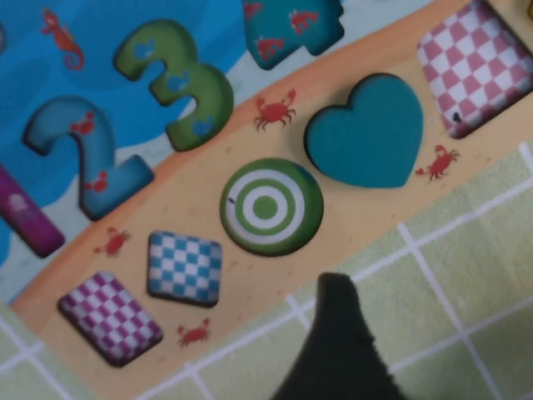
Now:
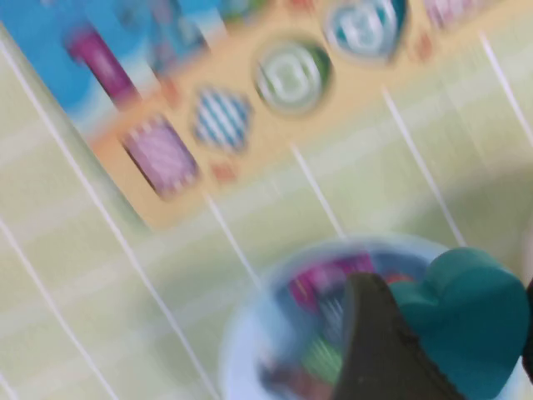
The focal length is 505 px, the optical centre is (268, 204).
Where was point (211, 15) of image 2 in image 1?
[161, 146]
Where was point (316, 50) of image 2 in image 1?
[302, 176]
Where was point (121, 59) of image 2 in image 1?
[46, 209]
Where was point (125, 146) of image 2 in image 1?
[64, 312]
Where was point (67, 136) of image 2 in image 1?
out of view
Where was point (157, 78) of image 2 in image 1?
[98, 230]
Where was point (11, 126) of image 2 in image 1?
out of view
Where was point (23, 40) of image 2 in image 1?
out of view
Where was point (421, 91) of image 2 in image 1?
[442, 218]
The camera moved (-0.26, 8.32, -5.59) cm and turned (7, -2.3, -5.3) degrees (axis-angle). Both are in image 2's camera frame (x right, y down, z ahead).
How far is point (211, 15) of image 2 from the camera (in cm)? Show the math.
Same point in image 1: (161, 146)
Lens distortion: small
With the camera's turn undone = (161, 146) rotated by (-7, 2.3, 5.3) degrees = (186, 200)
Disparity in y = 200 - 15 = 185 px
Pixels from centre = 200 - 204 = -4 px
Depth = (focal length * move down - pixels from centre * move ahead) / disparity = (505 * 8.32 - (-4) * (-5.59)) / 185 = (4201.6 - 22.36) / 185 = 4179.24 / 185 = 22.6 cm
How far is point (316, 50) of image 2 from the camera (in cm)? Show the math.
Same point in image 1: (302, 176)
Lens distortion: small
With the camera's turn undone = (302, 176) rotated by (-7, 2.3, 5.3) degrees = (322, 242)
Disparity in y = 242 - 50 = 192 px
Pixels from centre = 242 - 204 = 38 px
Depth = (focal length * move down - pixels from centre * move ahead) / disparity = (505 * 8.32 - 38 * (-5.59)) / 192 = (4201.6 - (-212.42)) / 192 = 4414.02 / 192 = 23.0 cm
